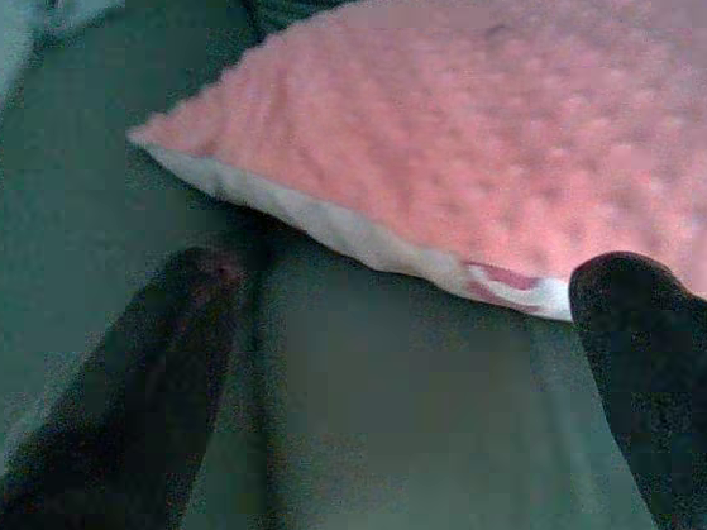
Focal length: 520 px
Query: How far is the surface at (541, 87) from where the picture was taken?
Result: 0.216 m
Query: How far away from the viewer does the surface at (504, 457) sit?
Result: 0.229 m
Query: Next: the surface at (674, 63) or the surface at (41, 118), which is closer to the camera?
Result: the surface at (674, 63)
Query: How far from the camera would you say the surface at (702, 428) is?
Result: 0.061 m
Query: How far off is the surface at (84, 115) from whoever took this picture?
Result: 0.338 m
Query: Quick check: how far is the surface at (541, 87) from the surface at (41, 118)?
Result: 0.312 m
